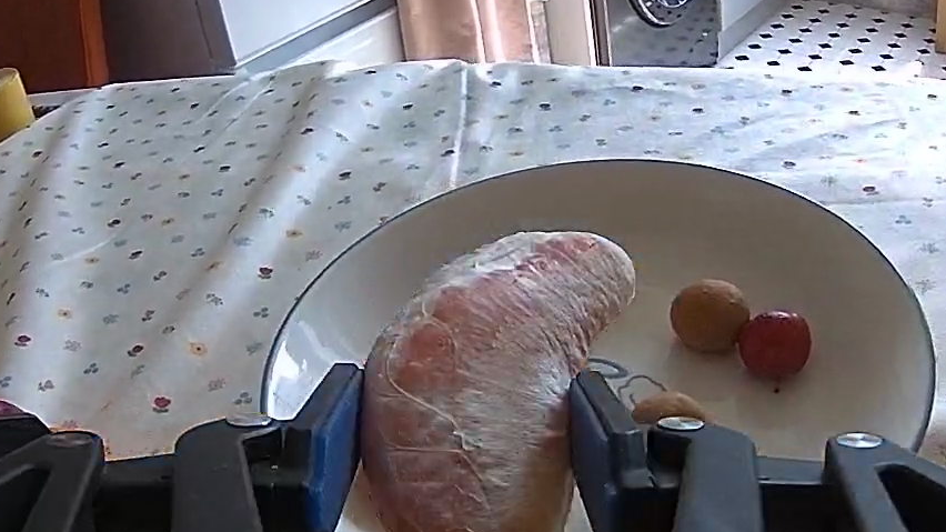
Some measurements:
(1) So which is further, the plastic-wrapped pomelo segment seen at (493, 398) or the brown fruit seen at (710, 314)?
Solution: brown fruit
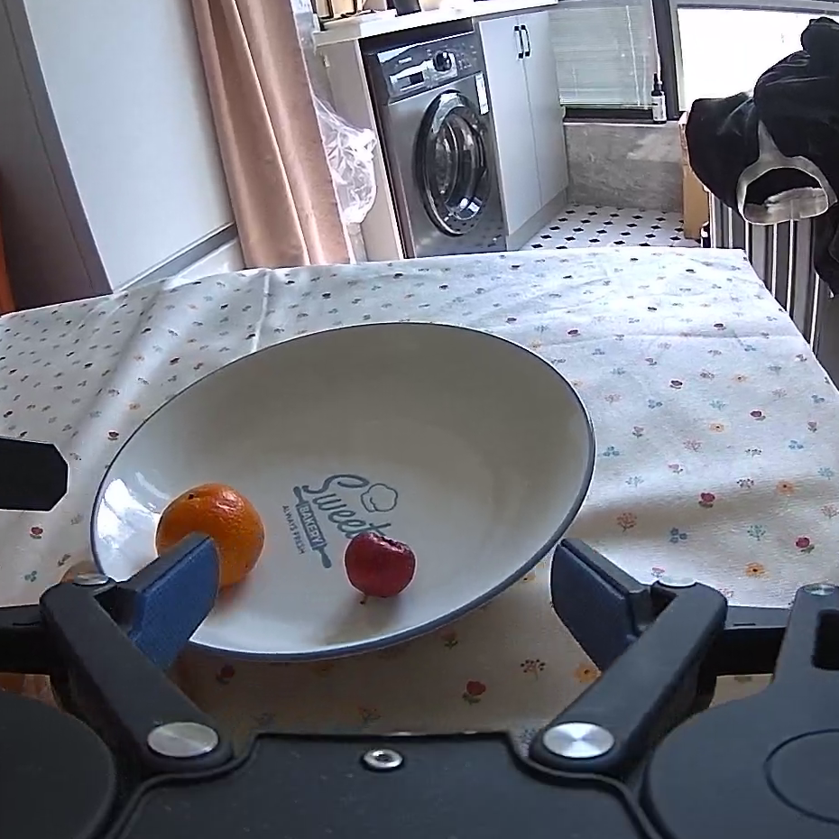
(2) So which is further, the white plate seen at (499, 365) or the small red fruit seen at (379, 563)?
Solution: white plate
